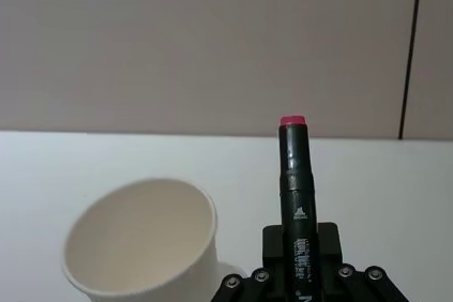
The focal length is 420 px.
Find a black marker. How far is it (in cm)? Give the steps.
Location: (298, 205)
Endpoints: (282, 220), (316, 218)
Span in pixels = √((316 − 282)² + (220 − 218)²) = 34 px
Physical span ≈ 1.3 cm
Depth = focal length × physical span ÷ span in pixels = 420 × 1.3 ÷ 34 = 16.1 cm
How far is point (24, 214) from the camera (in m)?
0.397
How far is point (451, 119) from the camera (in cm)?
51.0
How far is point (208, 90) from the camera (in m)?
0.505
